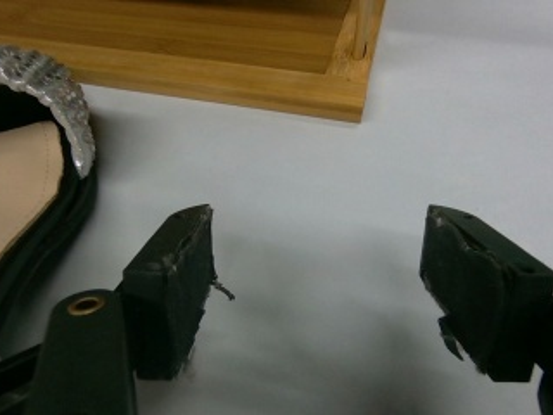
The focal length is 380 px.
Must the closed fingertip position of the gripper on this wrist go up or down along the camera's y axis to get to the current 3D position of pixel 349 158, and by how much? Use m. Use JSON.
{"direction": "up", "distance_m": 0.027}

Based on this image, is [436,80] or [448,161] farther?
[436,80]

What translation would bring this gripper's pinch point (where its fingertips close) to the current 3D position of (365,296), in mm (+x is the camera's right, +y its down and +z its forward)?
(18, 23, 11)

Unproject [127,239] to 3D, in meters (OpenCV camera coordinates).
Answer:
(-0.056, 0.012, 0.141)

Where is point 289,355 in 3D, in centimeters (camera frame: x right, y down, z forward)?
(0.4, 4.5, 11.4)

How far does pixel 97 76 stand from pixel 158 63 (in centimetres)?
3.2

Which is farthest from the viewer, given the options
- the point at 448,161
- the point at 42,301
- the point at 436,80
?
the point at 436,80

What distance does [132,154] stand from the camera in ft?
0.547

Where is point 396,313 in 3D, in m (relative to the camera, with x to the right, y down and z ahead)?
(0.039, 0.034, 0.120)

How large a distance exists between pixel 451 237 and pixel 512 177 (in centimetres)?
8.8

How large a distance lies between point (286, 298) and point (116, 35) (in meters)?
0.187

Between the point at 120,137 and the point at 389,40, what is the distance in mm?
153

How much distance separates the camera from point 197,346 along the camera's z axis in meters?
0.117

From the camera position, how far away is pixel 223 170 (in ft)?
0.520

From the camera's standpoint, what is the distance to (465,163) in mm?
154

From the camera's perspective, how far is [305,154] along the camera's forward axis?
161mm

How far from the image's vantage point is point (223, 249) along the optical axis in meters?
0.137

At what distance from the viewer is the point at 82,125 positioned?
14.4cm

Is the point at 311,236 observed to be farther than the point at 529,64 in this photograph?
No

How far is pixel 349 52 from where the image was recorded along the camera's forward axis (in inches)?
7.30

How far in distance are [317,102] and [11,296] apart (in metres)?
0.132

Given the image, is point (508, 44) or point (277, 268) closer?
point (277, 268)

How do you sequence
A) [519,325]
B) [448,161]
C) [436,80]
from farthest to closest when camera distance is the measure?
[436,80]
[448,161]
[519,325]

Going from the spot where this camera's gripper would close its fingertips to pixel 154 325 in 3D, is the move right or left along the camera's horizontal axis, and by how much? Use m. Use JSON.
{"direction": "left", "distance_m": 0.033}

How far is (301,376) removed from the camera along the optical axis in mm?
111

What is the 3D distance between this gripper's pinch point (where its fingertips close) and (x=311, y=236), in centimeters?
2.6

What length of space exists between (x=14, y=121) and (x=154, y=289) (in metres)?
0.135
